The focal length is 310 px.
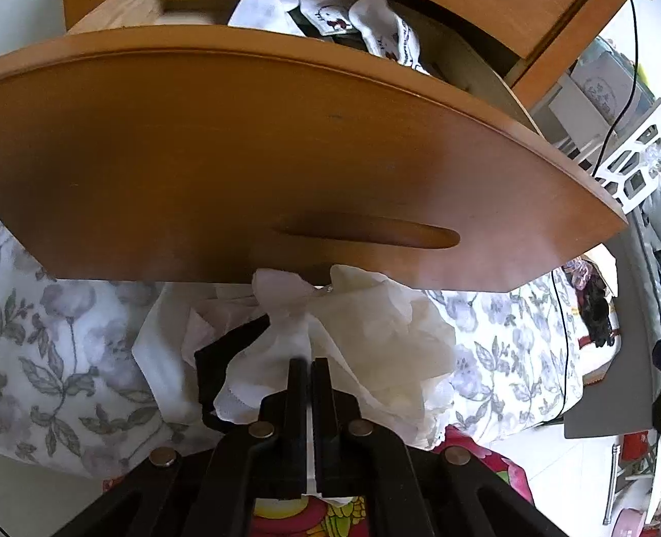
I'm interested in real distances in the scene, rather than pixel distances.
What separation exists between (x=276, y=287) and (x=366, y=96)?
11.2 cm

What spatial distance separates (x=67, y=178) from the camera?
0.078 meters

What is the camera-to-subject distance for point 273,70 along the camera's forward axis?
6.5 cm

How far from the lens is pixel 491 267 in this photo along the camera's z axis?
8.10 inches

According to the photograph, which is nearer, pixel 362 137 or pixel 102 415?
pixel 362 137

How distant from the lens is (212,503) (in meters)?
0.047

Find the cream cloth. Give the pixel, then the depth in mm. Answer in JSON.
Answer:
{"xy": [371, 335], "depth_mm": 158}

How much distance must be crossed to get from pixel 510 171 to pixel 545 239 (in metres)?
0.093

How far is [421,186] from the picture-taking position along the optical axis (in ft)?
0.384

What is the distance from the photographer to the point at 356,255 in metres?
0.168

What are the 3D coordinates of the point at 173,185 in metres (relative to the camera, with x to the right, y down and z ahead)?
(-0.054, -0.030, 0.098)

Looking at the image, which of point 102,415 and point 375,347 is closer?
point 375,347

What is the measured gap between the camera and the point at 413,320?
0.179 meters

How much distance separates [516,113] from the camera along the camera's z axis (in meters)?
0.240

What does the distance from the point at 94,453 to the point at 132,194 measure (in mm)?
261

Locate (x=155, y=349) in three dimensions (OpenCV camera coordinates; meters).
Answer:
(-0.141, 0.065, 0.219)

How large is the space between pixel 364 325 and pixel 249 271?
7.0 cm

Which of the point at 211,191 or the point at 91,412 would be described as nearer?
the point at 211,191
